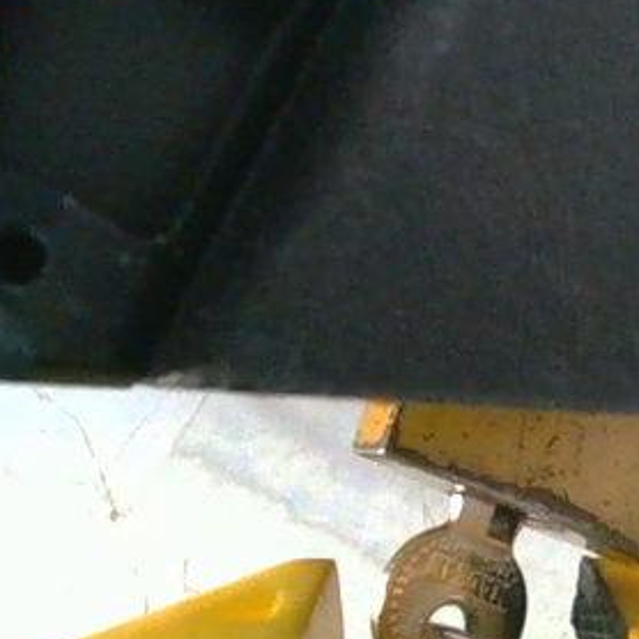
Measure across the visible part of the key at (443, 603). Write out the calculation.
Actual size ≈ 1.3 cm
Opposite edges: (382, 610), (524, 595)
Size in the image = √((524 - 382)² + (610 - 595)²) = 143 px
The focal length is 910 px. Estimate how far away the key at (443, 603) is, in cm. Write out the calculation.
Depth = focal length · actual size / size in the image = 910 · 1.3 / 143 = 8.3 cm
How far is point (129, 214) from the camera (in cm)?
4.4
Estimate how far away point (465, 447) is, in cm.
7.1
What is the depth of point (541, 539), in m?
0.176
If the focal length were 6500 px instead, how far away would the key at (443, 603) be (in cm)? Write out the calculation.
Depth = focal length · actual size / size in the image = 6500 · 1.3 / 143 = 59.1 cm
